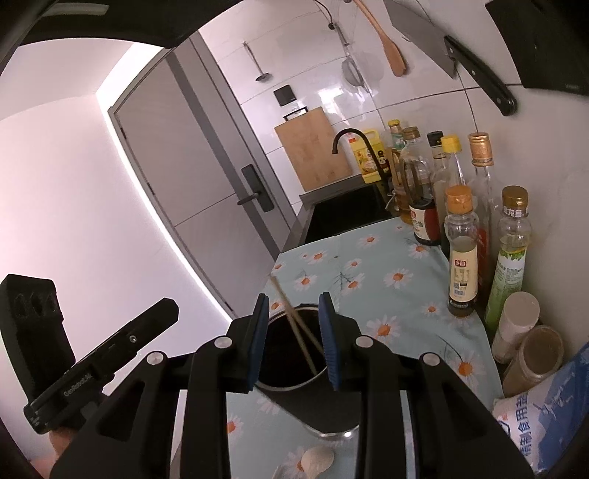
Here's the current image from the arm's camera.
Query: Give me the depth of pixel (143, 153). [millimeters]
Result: Around 1206 mm.
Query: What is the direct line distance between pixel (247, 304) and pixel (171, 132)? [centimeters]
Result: I'd say 136.8 cm.
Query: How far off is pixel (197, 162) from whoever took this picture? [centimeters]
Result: The camera is 120.1 cm from pixel (197, 162).
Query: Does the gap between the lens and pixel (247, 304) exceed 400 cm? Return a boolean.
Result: False
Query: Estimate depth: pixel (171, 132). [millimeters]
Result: Depth: 1119 mm.
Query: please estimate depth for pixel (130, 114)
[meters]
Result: It's 1.058 m away.
